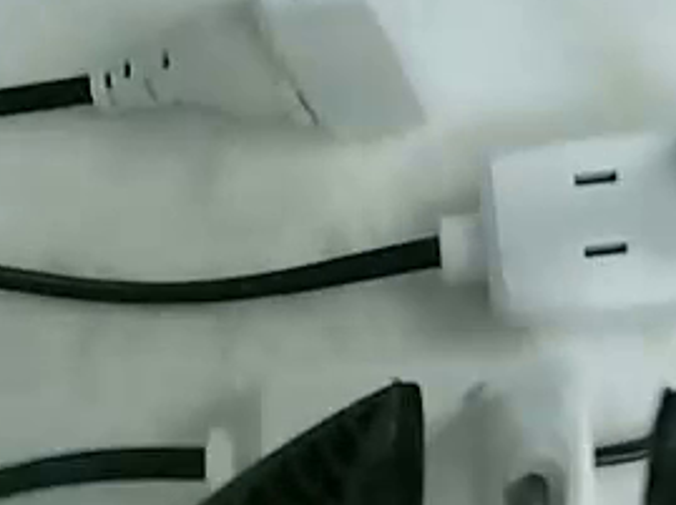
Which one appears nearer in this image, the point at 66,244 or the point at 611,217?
the point at 611,217

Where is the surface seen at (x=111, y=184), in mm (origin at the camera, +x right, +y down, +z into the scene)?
(-40, -12, 211)

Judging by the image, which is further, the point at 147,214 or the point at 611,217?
the point at 147,214

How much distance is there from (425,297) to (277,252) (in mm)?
27

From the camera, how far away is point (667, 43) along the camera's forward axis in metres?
0.205

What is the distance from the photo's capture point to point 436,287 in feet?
0.649

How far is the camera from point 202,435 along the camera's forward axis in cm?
19.6

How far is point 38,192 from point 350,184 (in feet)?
0.184

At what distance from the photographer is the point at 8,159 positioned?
216 millimetres

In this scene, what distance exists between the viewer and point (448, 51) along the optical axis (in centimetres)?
21.0

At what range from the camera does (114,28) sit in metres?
0.222

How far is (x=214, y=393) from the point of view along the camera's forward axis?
19.8 cm

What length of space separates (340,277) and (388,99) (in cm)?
3.1

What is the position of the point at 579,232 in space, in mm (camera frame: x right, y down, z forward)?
(38, -3, 177)

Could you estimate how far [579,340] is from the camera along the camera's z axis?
191 millimetres

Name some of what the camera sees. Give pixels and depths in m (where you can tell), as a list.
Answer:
- white plug [518,440]
- white socket [589,234]: 0.176 m

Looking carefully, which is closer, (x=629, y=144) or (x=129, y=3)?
(x=629, y=144)

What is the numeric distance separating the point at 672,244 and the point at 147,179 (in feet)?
0.309
